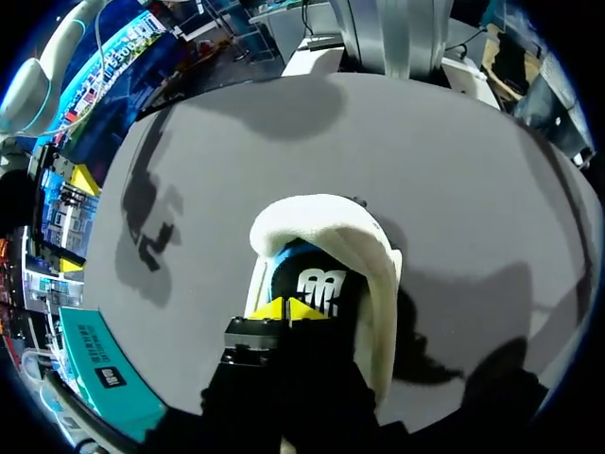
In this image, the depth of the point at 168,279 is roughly 9.2 in.
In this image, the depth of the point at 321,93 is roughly 9.0 in.
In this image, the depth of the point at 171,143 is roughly 12.5 in.
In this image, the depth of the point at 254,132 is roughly 9.6 in.
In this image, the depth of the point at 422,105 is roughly 7.1 in.
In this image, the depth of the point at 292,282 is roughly 4.9 in.
